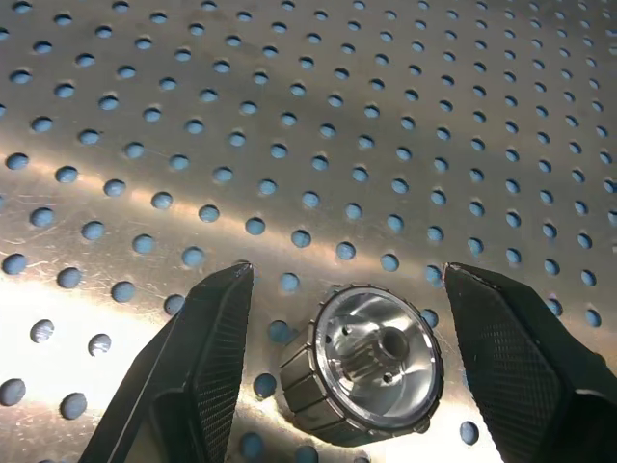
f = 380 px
### I'd like to know which is nearer the camera: the steel tray at (290, 146) or the roller at (364, 363).
the roller

### how wide the roller at (364, 363) is? Round it.
5cm

